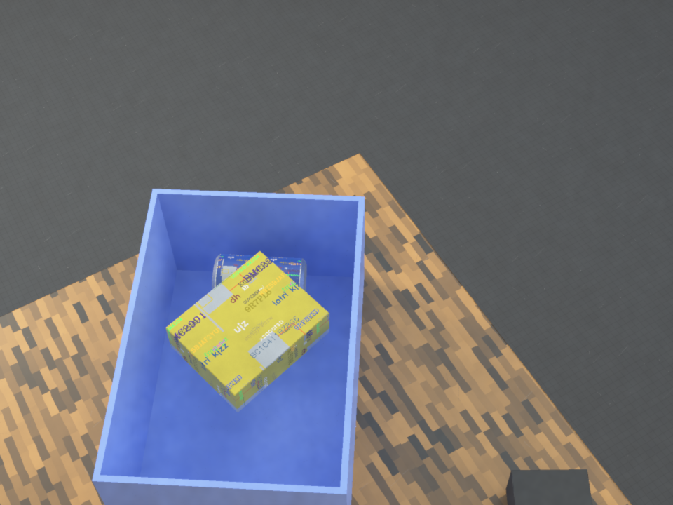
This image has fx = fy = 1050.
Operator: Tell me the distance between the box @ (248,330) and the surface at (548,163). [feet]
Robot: Roughly 5.1 ft.
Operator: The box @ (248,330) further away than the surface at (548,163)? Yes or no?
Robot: no
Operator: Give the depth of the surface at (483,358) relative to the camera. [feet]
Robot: 4.4 ft.
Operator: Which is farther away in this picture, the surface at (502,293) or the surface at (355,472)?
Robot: The surface at (502,293) is the farther one.
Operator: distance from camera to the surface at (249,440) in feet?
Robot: Maybe 4.2 ft.
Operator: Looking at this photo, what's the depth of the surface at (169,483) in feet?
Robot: Close to 3.5 ft.
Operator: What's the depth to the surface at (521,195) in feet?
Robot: 8.2 ft.
